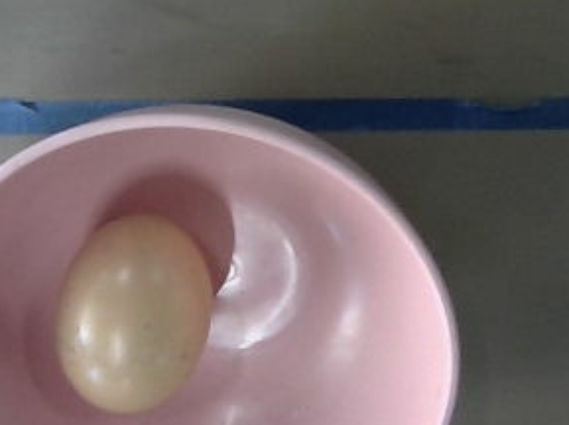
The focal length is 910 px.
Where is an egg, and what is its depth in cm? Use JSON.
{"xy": [136, 292], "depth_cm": 24.8}
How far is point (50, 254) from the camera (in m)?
0.259
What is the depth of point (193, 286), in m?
0.251
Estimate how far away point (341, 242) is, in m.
0.261
